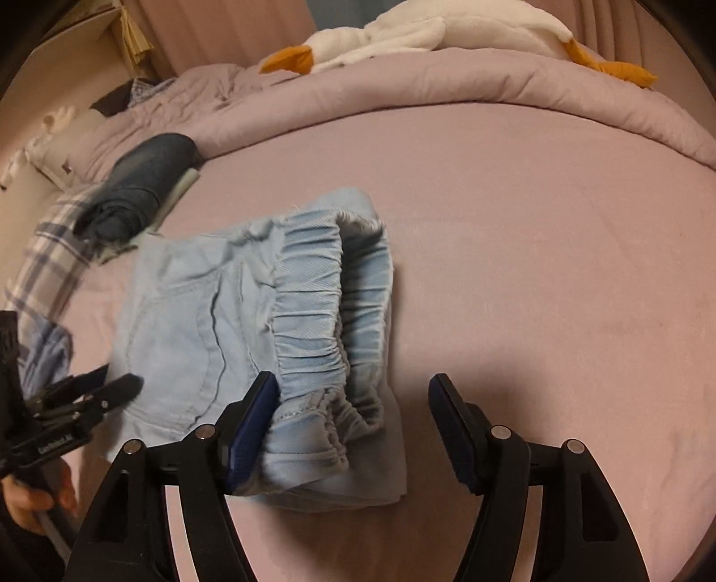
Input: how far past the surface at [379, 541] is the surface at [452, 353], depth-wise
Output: ~1.5 inches
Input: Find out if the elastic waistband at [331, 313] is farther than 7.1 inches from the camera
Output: no
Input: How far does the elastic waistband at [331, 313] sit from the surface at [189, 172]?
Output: ~18.0 inches
